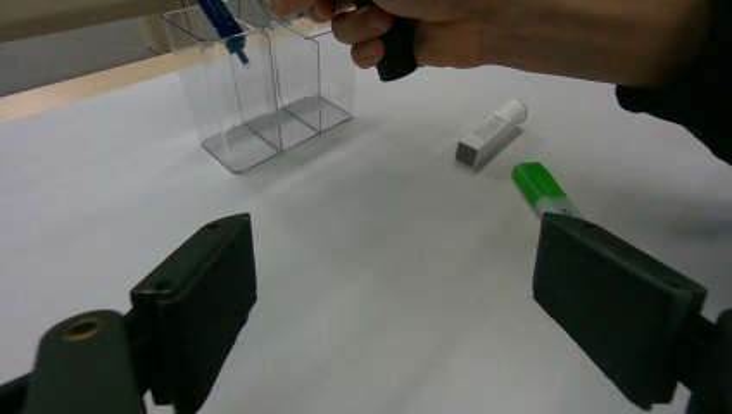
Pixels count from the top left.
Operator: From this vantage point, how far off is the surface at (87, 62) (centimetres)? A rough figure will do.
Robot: About 183 centimetres.
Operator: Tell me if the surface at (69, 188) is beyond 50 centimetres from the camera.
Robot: No.
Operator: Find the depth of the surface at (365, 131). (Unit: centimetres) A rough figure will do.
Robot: About 34 centimetres.
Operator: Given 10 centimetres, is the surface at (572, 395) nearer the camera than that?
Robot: No.
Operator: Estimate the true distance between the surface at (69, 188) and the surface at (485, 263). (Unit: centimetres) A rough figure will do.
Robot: About 30 centimetres.
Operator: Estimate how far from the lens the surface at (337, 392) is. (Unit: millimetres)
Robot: About 180 millimetres.
